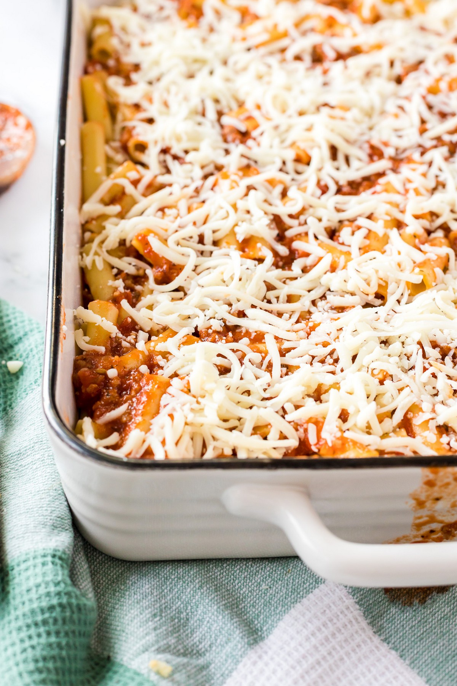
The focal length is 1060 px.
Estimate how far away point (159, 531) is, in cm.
42.2
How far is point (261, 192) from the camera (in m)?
0.52
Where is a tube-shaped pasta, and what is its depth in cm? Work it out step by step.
Position in the image: (92, 157)
Opposite edges: (85, 201), (93, 121)
Size in the image = √((93 − 85)² + (201 − 121)²) = 80 px
Real size ≈ 4.0 cm
Depth = focal length × real size ÷ size in the image = 1060 × 4.0 ÷ 80 = 53.0 cm
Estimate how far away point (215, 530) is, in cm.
42.4
